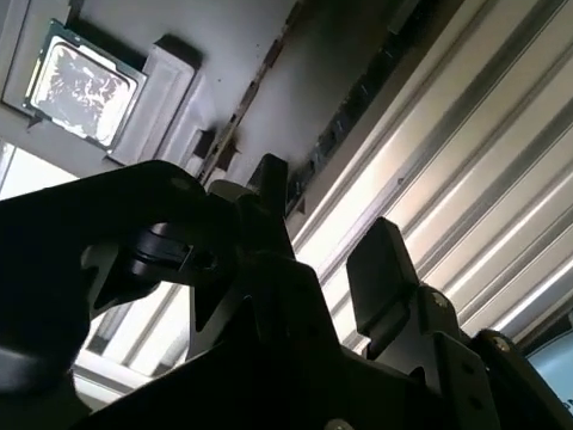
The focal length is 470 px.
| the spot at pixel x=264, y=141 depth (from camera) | 8 in. |
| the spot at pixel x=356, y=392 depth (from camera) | 3 in. |
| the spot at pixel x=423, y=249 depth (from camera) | 9 in. |
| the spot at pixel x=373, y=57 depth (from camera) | 7 in. |
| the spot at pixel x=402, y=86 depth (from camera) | 8 in. |
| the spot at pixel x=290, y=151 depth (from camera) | 8 in. |
